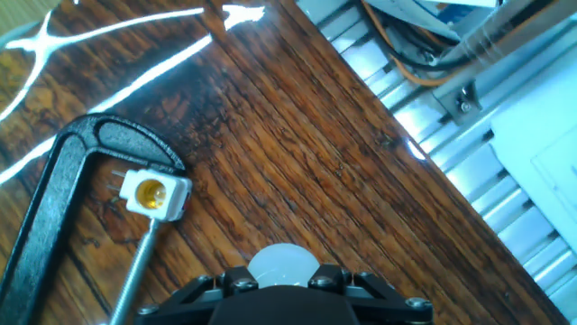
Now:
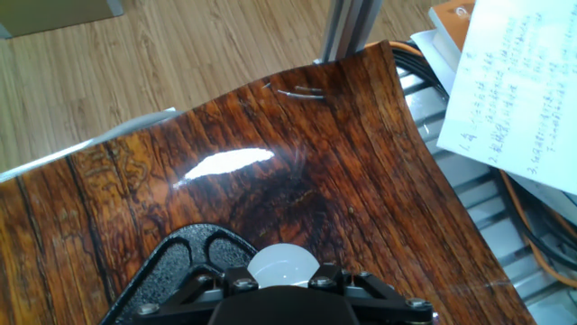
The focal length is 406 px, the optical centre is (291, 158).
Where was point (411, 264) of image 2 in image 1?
[286, 104]
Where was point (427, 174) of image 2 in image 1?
[289, 17]
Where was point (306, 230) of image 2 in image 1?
[186, 99]
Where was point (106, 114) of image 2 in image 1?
hidden
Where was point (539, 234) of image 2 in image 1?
[400, 47]
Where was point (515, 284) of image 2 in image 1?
[382, 98]
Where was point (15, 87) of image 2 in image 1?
out of view
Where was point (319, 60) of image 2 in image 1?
out of view
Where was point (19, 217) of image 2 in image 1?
out of view
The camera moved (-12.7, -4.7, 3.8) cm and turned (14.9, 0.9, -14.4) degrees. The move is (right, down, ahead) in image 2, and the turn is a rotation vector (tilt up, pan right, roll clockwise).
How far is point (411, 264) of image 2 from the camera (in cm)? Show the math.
In image 1: (286, 104)
Lens distortion: small
Corrected for the turn = (286, 104) rotated by (-14.9, -0.9, 14.4) degrees = (280, 209)
Parallax in x = 280 - 411 = -131 px
Pixels from centre = 280 - 291 = -11 px
Depth = (focal length · move right - pixels from centre · move ahead) / parallax = (406 · (-12.7) - (-11) · 3.8) / (-131) = (-5156.2 - (-41.8)) / (-131) = -5114.4 / (-131) = 39.0 cm
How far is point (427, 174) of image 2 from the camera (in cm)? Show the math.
In image 1: (289, 17)
Lens distortion: small
Corrected for the turn = (289, 17) rotated by (-14.9, -0.9, 14.4) degrees = (303, 130)
Parallax in x = 303 - 427 = -124 px
Pixels from centre = 303 - 291 = 12 px
Depth = (focal length · move right - pixels from centre · move ahead) / parallax = (406 · (-12.7) - 12 · 3.8) / (-124) = (-5156.2 - 45.6) / (-124) = -5201.8 / (-124) = 42.0 cm
